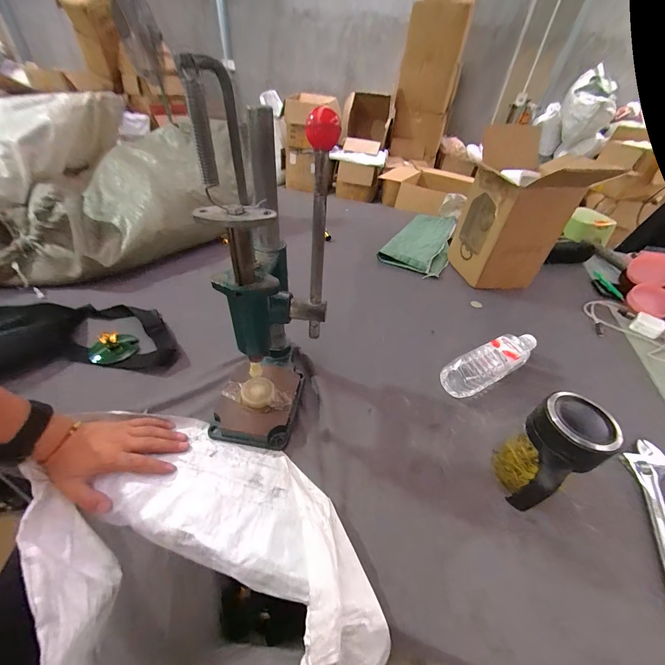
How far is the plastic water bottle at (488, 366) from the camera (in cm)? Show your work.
Edge pixels: (444, 390), (535, 337)
Physical size ~ 19.3 cm
Size in the image = sqrt((535 - 444)**2 + (390 - 337)**2) = 105 px
Focal length ~ 300 px
Depth = focal length * physical size / size in the image = 300 * 19.3 / 105 = 55.1 cm
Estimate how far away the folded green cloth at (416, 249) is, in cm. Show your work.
Edge pixels: (377, 253), (448, 252)
Physical size ~ 22.0 cm
Size in the image = sqrt((448 - 377)**2 + (253 - 252)**2) = 71 px
Depth = focal length * physical size / size in the image = 300 * 22.0 / 71 = 93.0 cm
